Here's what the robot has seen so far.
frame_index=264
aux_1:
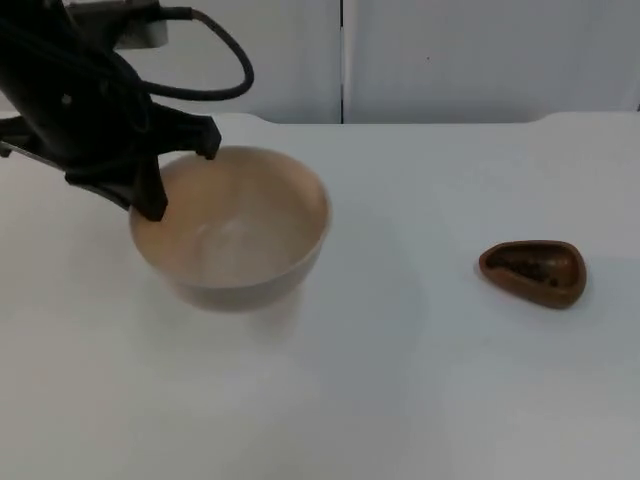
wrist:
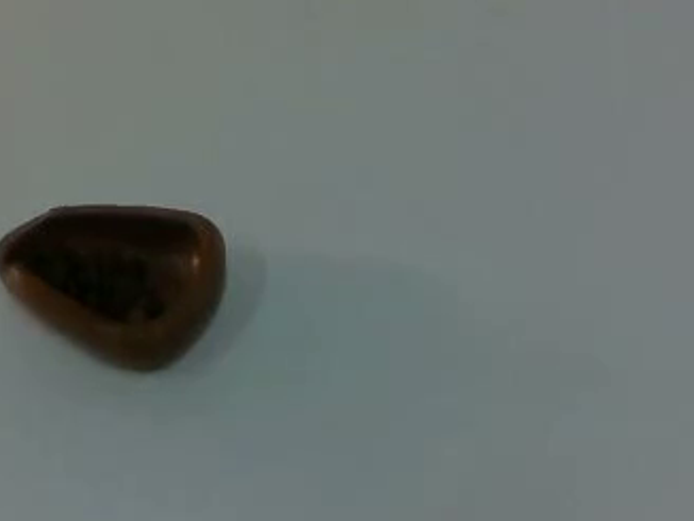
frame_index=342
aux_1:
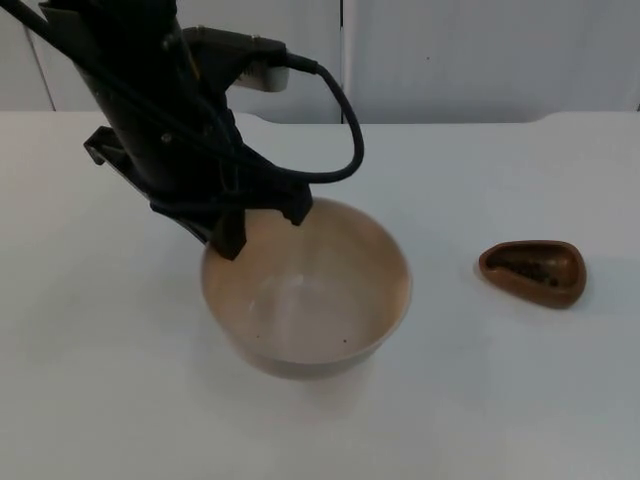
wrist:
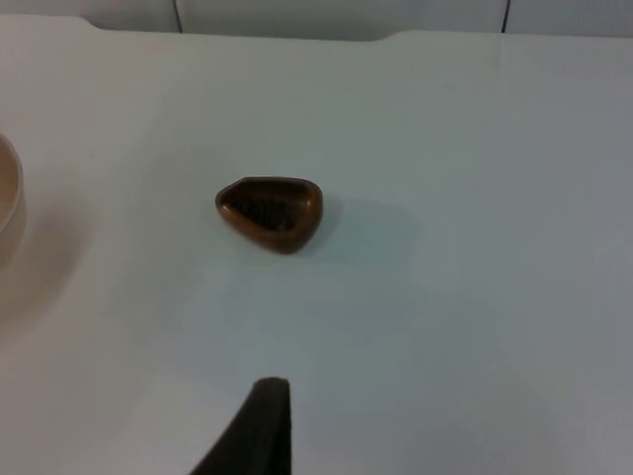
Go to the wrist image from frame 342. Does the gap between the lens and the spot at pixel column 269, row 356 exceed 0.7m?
no

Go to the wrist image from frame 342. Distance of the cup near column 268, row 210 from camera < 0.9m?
yes

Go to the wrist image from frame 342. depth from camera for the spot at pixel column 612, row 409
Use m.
0.407

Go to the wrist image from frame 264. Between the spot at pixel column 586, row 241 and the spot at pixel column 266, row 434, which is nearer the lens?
spot at pixel column 266, row 434

